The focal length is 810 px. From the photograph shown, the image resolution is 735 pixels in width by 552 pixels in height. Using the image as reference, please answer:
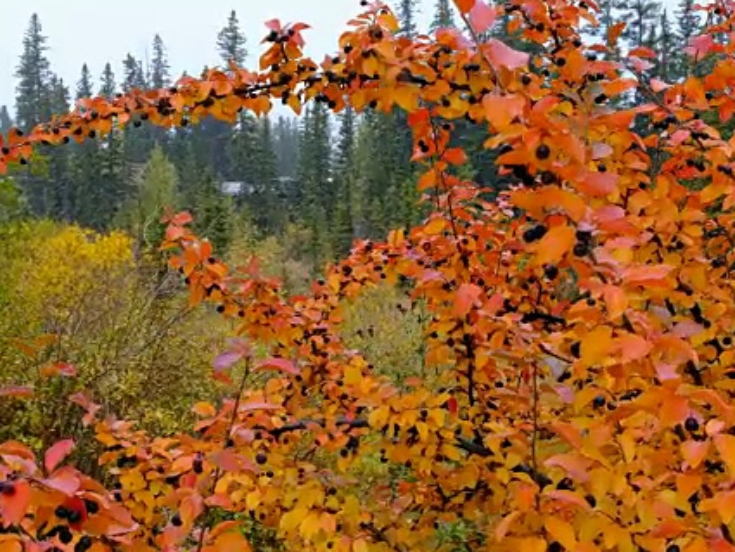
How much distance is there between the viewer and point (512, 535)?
1.82m

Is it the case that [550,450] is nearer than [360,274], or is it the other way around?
[550,450]

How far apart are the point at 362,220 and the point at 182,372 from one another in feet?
90.9

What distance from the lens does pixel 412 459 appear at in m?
2.26

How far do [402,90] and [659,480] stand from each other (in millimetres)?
913

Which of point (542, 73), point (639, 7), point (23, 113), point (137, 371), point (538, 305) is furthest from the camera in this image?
point (23, 113)

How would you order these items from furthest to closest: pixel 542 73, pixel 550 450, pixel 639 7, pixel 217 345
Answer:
pixel 639 7, pixel 217 345, pixel 542 73, pixel 550 450

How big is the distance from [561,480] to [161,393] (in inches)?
242

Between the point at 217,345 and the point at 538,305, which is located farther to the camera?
the point at 217,345

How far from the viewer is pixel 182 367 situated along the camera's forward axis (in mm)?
7750

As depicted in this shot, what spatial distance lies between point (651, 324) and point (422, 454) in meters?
1.05

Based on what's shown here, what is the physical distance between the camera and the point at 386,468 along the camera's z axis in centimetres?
475

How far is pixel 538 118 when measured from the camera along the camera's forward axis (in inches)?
49.6

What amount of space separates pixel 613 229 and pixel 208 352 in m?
7.14

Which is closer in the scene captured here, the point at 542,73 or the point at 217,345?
the point at 542,73

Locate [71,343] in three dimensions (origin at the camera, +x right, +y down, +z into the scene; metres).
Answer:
(-2.50, 0.57, 6.74)

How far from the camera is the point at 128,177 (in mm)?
43403

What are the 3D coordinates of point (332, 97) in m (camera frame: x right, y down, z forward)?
(-0.08, -0.43, 1.95)

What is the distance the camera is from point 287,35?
1.91m

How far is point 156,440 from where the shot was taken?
2.44 m

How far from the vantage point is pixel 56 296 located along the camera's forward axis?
8603mm

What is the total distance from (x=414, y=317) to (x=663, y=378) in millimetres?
8207

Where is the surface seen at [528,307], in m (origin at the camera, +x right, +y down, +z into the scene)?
(0.52, 0.10, 2.65)
